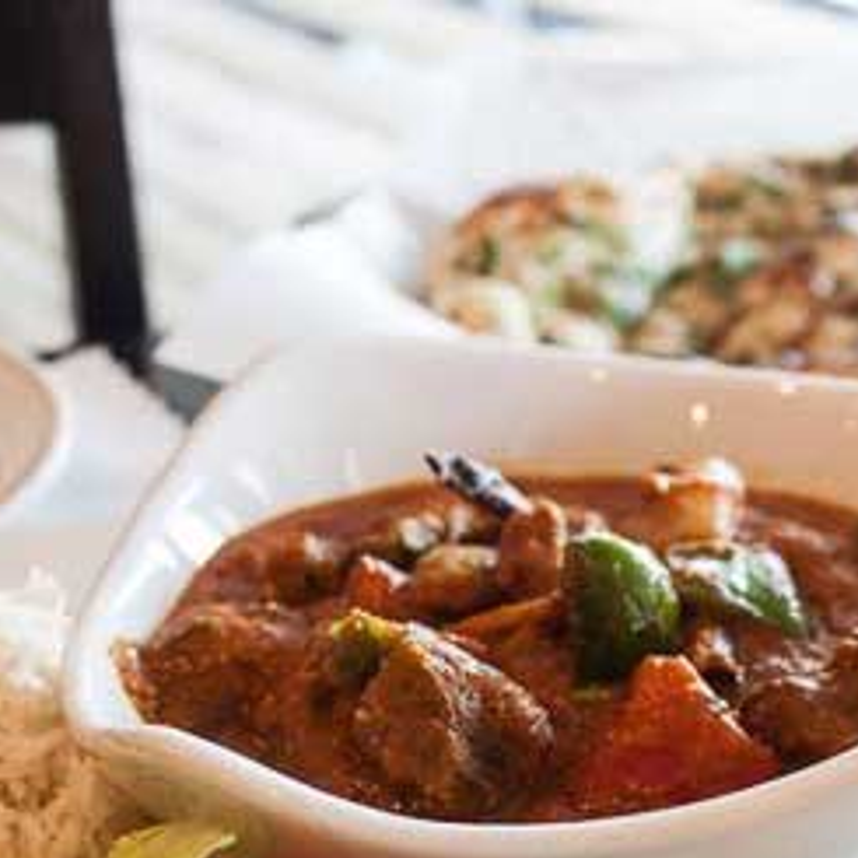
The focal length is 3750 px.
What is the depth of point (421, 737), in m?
0.558
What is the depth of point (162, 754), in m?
0.534
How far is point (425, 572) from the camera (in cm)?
61.6
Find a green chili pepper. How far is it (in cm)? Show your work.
Position in the image: (618, 604)
Edge pixels: (600, 534), (628, 674)
Apparent size = √((628 − 600)² + (674 − 534)²) = 143 px
Actual size ≈ 2.2 cm
Depth = focal length × actual size ÷ apparent size = 3750 × 2.2 ÷ 143 = 57.7 cm
